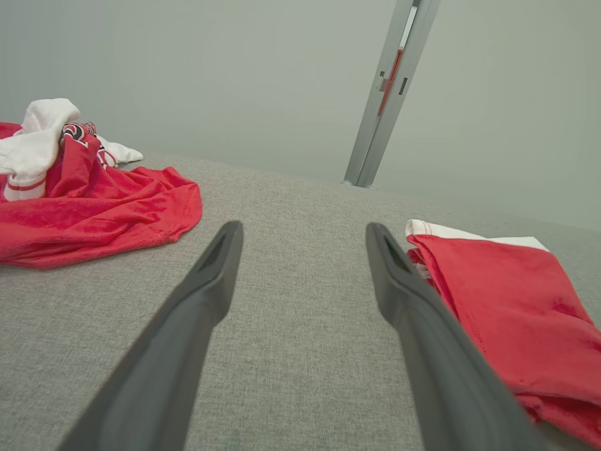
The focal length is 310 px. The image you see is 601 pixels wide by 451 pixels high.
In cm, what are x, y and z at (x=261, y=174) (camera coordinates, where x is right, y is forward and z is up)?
(-5.4, 43.2, 7.4)

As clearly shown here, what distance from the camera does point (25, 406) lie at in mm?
155

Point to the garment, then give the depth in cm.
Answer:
(526, 313), 21.4 cm

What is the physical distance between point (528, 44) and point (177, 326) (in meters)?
0.824

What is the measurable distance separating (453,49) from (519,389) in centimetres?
65.6

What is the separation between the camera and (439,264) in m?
0.234

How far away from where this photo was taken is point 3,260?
0.207 metres

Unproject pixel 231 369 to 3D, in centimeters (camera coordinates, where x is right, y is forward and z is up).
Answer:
(-4.2, 19.1, -8.9)

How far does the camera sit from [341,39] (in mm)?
597

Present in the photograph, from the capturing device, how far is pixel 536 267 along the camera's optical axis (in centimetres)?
26.3

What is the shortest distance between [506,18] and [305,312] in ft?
2.325

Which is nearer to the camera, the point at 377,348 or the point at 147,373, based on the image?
the point at 147,373

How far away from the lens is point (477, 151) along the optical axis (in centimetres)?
72.7

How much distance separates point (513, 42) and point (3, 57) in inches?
42.56

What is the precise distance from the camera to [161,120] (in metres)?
0.689

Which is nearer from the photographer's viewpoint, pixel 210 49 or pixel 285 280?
pixel 285 280

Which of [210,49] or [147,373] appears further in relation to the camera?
[210,49]

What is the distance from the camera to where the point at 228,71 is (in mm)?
631
